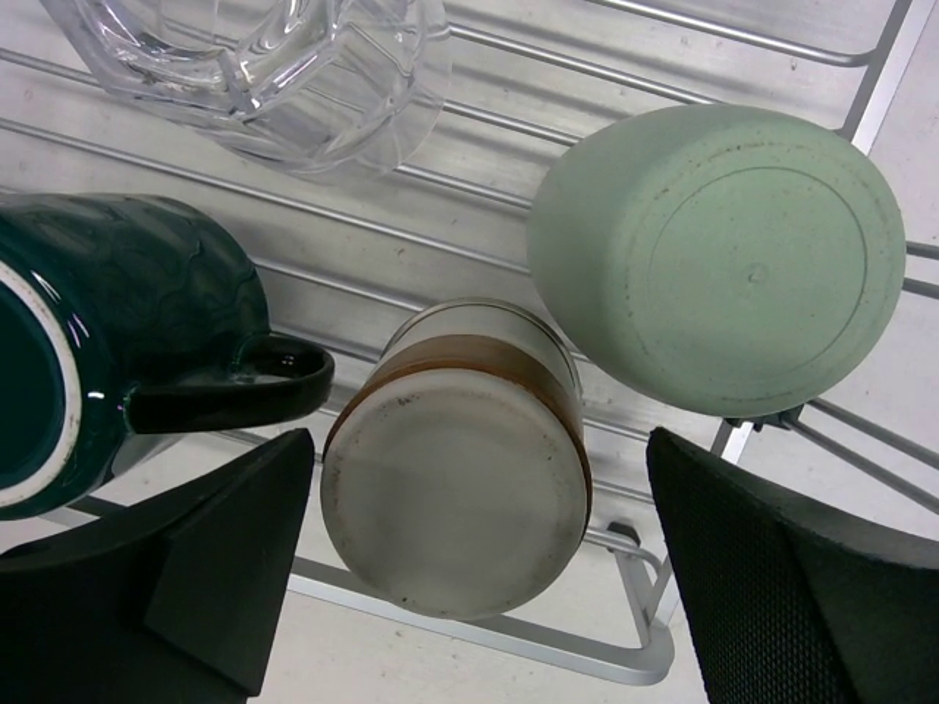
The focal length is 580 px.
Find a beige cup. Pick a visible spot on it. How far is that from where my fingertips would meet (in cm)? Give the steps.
Where the fingertips would meet: at (475, 430), depth ≈ 14.9 cm
Beige cup: at (457, 492), depth ≈ 13.6 cm
Ahead = object depth - fingertip depth = 13.6 - 14.9 = -1.3 cm
Right of the fingertips ≈ -0.4 cm
Down from the fingertips ≈ 1.3 cm
Straight-line distance = sqrt(ahead^2 + right^2 + down^2) = sqrt((-1.3)^2 + (-0.4)^2 + 1.3^2) = 1.9 cm
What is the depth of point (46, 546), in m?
0.076
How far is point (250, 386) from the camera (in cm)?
16.0
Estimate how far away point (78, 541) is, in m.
0.077
